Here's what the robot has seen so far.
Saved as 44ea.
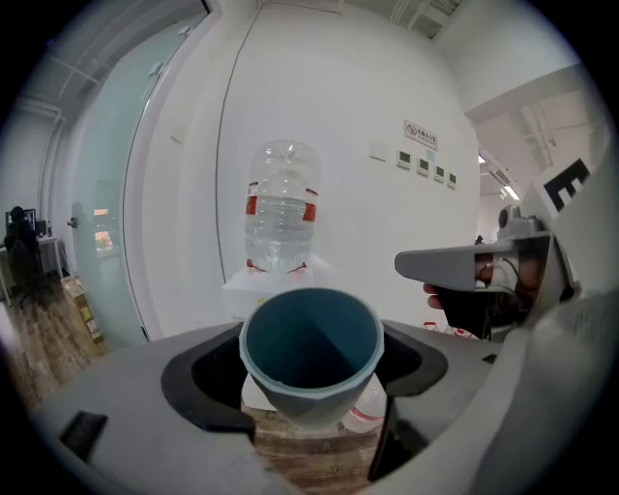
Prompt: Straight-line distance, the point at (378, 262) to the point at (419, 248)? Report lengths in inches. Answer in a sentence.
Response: In the real scene, the point at (378, 262) and the point at (419, 248) are separated by 11.4 inches, point to point.

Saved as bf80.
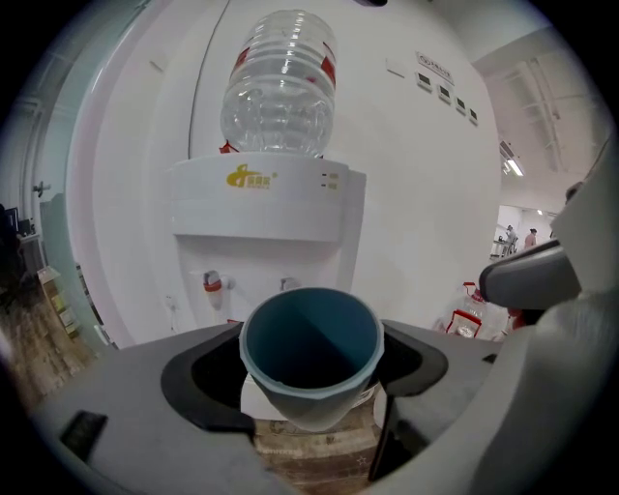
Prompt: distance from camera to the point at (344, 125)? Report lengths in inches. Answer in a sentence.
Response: The point at (344, 125) sits 15.5 inches from the camera.

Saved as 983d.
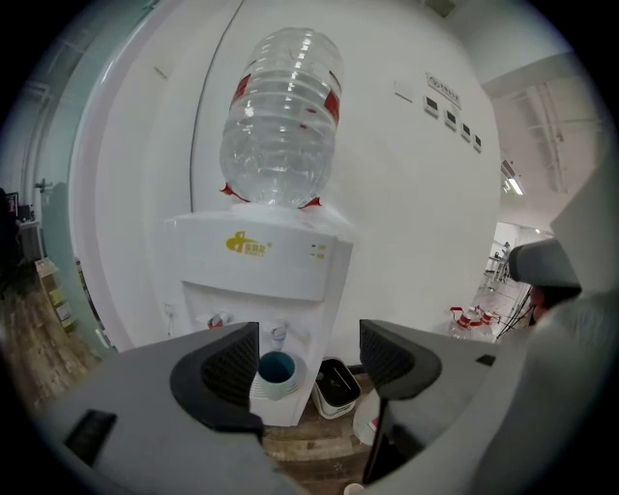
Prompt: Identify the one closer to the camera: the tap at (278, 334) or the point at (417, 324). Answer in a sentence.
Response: Of the tap at (278, 334) and the point at (417, 324), the lower depth value goes to the tap at (278, 334).

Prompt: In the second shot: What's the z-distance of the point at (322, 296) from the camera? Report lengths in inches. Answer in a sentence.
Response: The camera's distance to the point at (322, 296) comes out to 3.9 inches.

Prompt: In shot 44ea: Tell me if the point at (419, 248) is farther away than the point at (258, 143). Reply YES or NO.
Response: YES

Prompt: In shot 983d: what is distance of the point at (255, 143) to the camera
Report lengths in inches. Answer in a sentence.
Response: From the lens, the point at (255, 143) is about 7.9 inches away.

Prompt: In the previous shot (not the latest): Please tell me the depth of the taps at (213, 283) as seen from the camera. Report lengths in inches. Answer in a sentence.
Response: The estimated depth of the taps at (213, 283) from the camera is 7.1 inches.

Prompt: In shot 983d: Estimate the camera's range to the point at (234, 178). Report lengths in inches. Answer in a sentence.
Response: Measured from the camera, the point at (234, 178) is 9.2 inches away.

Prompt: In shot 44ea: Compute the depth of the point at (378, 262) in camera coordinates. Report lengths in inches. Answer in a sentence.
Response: The point at (378, 262) sits 29.1 inches from the camera.

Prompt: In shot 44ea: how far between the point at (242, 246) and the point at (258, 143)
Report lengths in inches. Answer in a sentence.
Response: Taking depth into account, the point at (242, 246) and the point at (258, 143) are 19.5 inches apart.

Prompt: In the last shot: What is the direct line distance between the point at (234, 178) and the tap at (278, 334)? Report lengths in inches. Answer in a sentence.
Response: Going straight from the point at (234, 178) to the tap at (278, 334) covers 11.2 inches.

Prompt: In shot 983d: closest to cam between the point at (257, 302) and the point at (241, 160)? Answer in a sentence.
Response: Depth-wise, of the point at (257, 302) and the point at (241, 160), the nearer is the point at (241, 160).

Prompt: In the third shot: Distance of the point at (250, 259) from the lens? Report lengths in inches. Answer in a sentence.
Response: Measured from the camera, the point at (250, 259) is 7.7 inches away.

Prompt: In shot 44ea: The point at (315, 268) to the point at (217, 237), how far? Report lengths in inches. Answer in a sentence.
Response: The actual distance between the point at (315, 268) and the point at (217, 237) is close to 20.0 inches.

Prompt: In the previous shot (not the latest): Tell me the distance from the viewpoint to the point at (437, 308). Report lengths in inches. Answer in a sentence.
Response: Along the camera's viewing axis, the point at (437, 308) is 26.3 inches out.

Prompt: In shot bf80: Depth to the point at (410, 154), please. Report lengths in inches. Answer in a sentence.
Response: The picture puts the point at (410, 154) at a depth of 17.2 inches.

